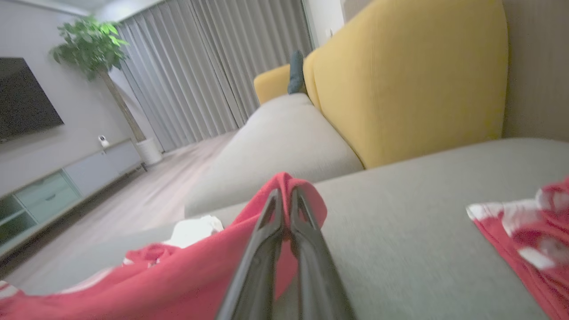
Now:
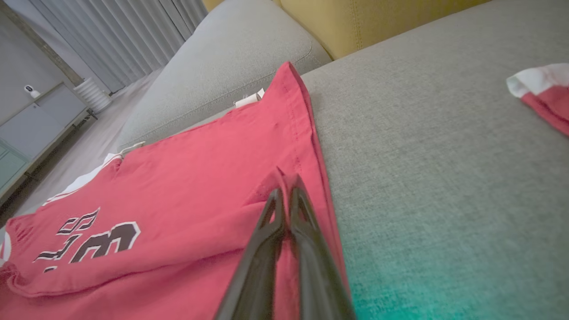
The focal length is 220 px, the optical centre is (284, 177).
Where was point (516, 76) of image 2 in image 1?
[469, 207]
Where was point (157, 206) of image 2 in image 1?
hidden
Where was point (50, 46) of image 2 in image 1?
[129, 110]
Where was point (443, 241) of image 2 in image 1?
[422, 288]
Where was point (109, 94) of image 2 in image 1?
[162, 152]
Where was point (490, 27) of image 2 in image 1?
[468, 169]
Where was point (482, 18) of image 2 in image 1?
[465, 161]
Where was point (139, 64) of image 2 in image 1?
[194, 133]
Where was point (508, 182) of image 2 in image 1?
[457, 263]
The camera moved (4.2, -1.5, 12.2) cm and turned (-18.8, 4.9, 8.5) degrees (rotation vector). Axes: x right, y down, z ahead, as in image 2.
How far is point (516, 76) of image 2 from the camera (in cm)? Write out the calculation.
Same point in image 1: (469, 207)
Lens distortion: too large to triangulate
Depth ≈ 12.3 cm
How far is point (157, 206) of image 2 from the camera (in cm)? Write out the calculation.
Same point in image 1: hidden, so can't triangulate
Depth ≈ 17.8 cm
